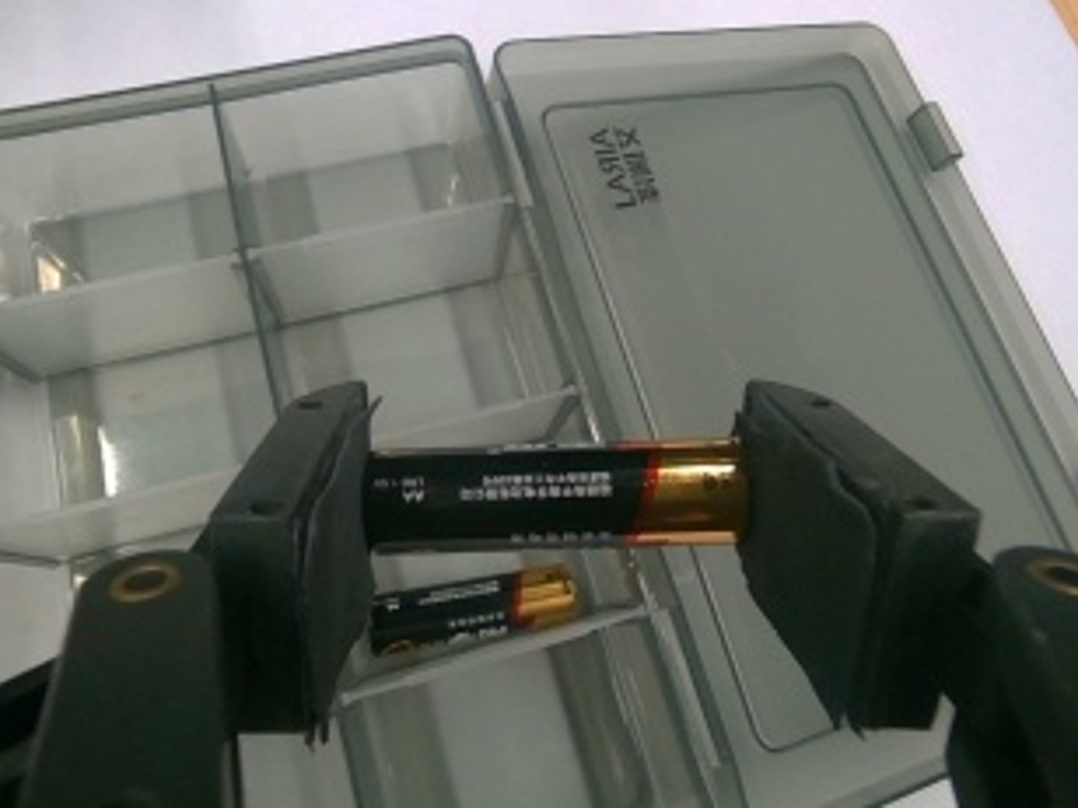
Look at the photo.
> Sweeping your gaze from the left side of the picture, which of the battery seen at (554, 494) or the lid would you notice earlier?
The battery.
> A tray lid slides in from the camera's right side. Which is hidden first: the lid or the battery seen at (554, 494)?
The lid.
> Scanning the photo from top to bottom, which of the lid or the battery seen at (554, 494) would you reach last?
The battery.
